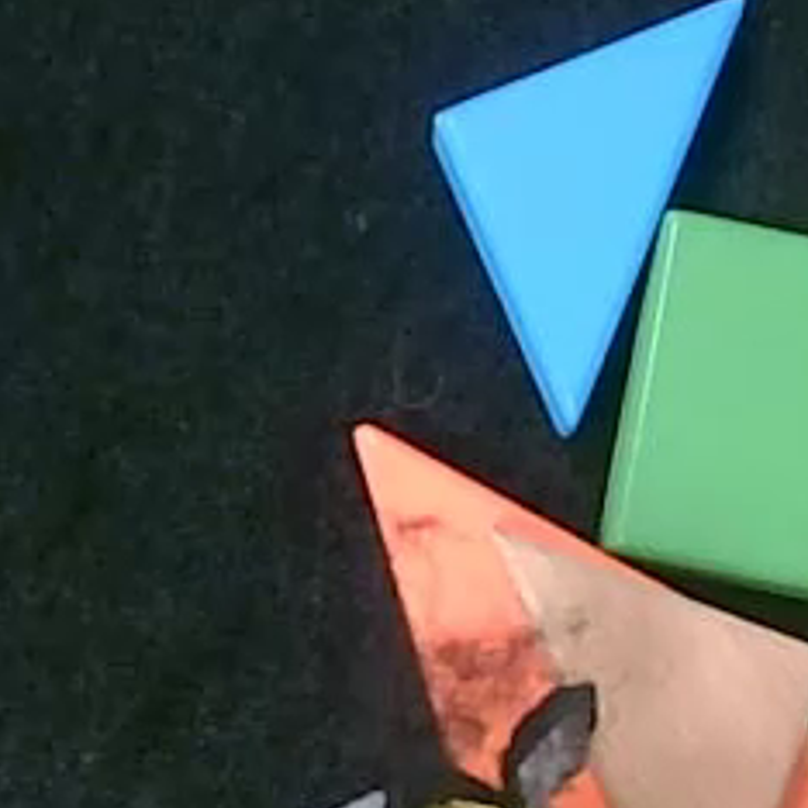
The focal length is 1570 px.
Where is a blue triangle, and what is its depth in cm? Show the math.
Position in the image: (592, 181)
Endpoints: (433, 127), (661, 217)
Span in pixels = sqrt((661 - 433)**2 + (217 - 127)**2) = 245 px
Actual span ~ 2.4 cm
Depth = focal length * actual span / span in pixels = 1570 * 2.4 / 245 = 15.4 cm
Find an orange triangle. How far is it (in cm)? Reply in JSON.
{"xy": [447, 602], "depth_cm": 15.0}
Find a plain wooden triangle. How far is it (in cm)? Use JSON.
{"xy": [688, 726], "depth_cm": 14.3}
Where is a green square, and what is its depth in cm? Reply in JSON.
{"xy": [806, 409], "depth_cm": 15.3}
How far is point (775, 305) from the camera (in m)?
0.153
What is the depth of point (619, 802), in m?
0.144
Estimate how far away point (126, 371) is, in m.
0.156
